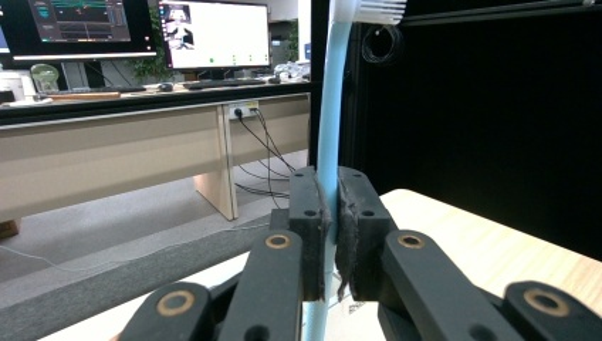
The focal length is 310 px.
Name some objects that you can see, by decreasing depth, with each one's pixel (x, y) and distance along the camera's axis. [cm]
green plant: [293, 39], 476.5 cm
computer monitor: [198, 36], 167.0 cm
white power strip: [247, 108], 161.8 cm
computer monitor: [34, 30], 140.7 cm
coiled black cable: [372, 40], 127.0 cm
office desk: [54, 155], 118.6 cm

